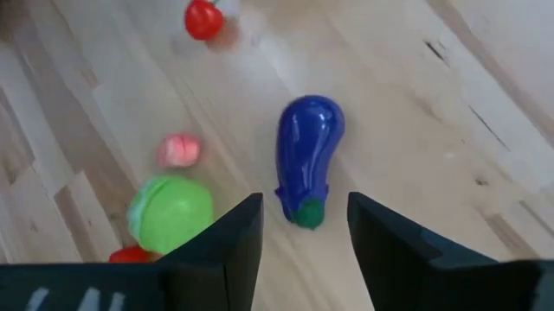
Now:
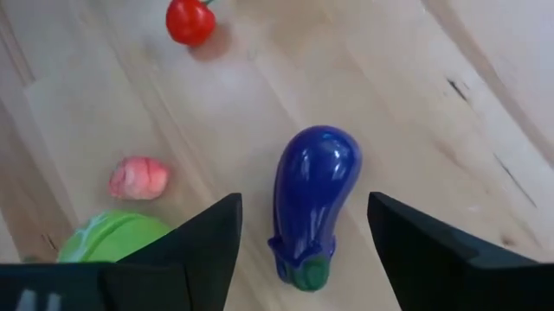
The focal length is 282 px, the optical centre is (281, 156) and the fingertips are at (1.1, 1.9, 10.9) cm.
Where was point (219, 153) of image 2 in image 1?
[235, 124]
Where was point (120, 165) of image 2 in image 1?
[163, 142]
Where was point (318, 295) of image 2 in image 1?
[318, 231]
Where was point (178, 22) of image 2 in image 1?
[193, 22]
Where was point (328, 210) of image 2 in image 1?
[317, 162]
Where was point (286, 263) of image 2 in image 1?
[289, 207]
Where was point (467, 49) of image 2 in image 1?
[443, 11]
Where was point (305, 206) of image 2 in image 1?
[299, 160]
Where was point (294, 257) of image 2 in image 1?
[294, 201]
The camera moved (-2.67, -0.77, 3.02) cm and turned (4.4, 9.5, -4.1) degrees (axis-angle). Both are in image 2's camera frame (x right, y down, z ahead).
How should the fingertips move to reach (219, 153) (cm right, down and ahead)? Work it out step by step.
In image 1: (235, 124)
Lens distortion: small
With the camera's turn undone = (235, 124) rotated by (-4.4, -9.5, 4.1) degrees = (187, 140)
Shift in x = 187 - 219 = -32 px
Pixels from centre = 187 - 281 = -94 px
Depth = (focal length · move right - pixels from centre · move ahead) / shift = (282 · (-2.67) - (-94) · 3.02) / (-32) = (-752.94 - (-283.88)) / (-32) = -469.06 / (-32) = 14.7 cm
Right of the camera = (x - centre x) · depth / focal length = (219 - 281) · 14.7 / 282 = -3.2 cm
Down from the camera = (y - centre y) · depth / focal length = (153 - 156) · 14.7 / 282 = -0.2 cm
From the fingertips = (right, down, depth) - fingertips = (-3.2, -0.2, 14.7) - (1.1, 1.9, 10.9) = (-4.3, -2.1, 3.8) cm
Would the fingertips close on that exact spot? no
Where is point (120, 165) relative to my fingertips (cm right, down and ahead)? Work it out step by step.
In image 1: (163, 142)
Lens distortion: small
With the camera's turn undone = (163, 142) rotated by (-4.4, -9.5, 4.1) degrees = (104, 153)
Shift in x = 104 - 120 = -16 px
Pixels from centre = 104 - 281 = -177 px
Depth = (focal length · move right - pixels from centre · move ahead) / shift = (282 · (-2.67) - (-177) · 3.02) / (-16) = (-752.94 - (-534.54)) / (-16) = -218.4 / (-16) = 13.7 cm
Right of the camera = (x - centre x) · depth / focal length = (120 - 281) · 13.7 / 282 = -7.8 cm
Down from the camera = (y - centre y) · depth / focal length = (165 - 156) · 13.7 / 282 = 0.4 cm
From the fingertips = (right, down, depth) - fingertips = (-7.8, 0.4, 13.7) - (1.1, 1.9, 10.9) = (-8.9, -1.5, 2.8) cm
Would the fingertips close on that exact spot? no
